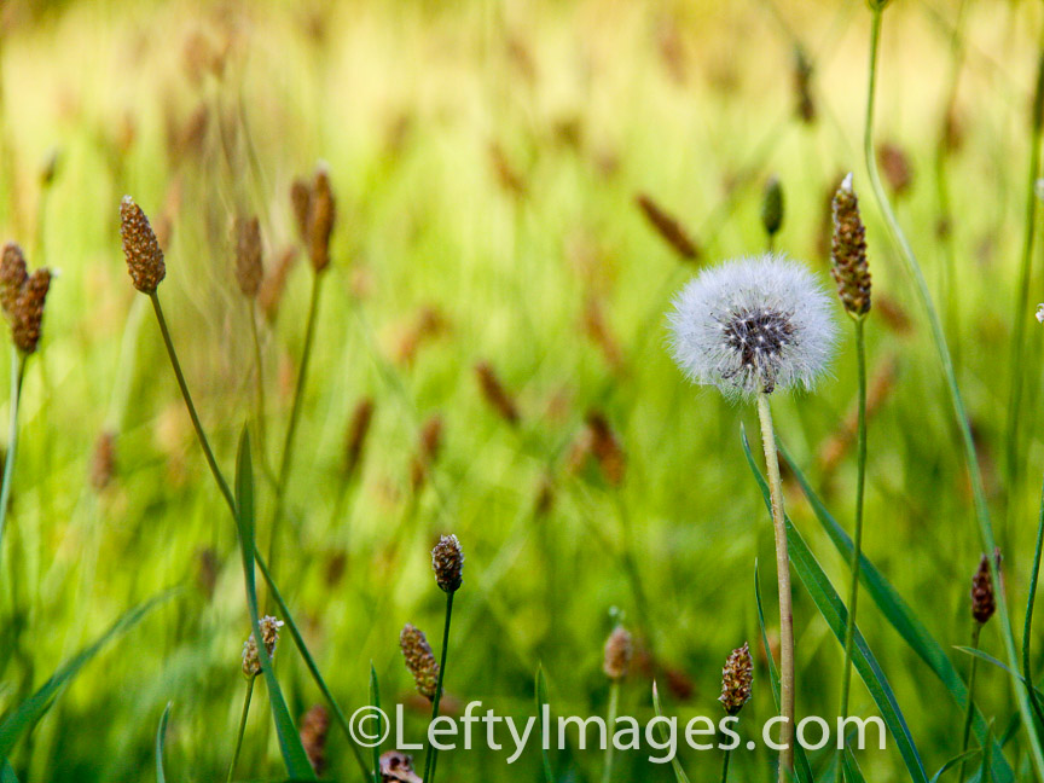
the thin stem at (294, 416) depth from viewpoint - 38.1 centimeters
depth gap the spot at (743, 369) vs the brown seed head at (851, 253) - 4.5 centimeters
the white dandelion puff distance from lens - 33.5 centimeters
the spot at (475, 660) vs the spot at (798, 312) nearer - the spot at (798, 312)
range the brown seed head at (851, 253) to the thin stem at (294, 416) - 17.7 centimeters
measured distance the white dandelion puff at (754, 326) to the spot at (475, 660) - 25.1 centimeters
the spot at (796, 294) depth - 33.6 centimeters
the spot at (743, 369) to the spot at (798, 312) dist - 2.1 centimeters
